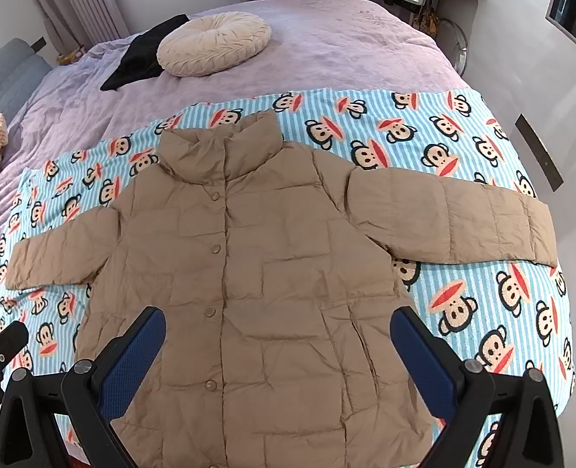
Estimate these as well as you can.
Point <330, 411> has a depth from the camera of 277 millimeters.
The actual distance between point <362, 354> and point <130, 310> is close to 359 millimeters.
The photo places point <362, 354> at a depth of 310 millimeters.
Point <152, 396> has a depth from the camera of 290 millimeters.
